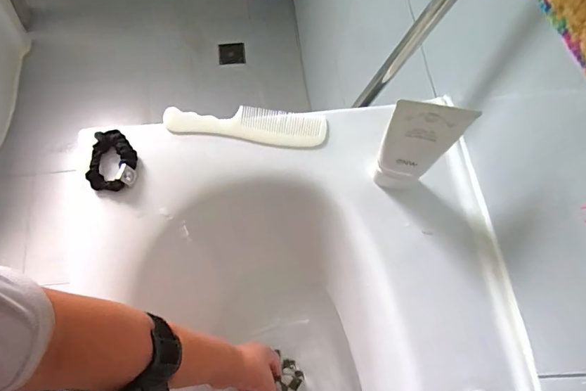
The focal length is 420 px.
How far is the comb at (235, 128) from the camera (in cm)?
55.9
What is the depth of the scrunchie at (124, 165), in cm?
53.1
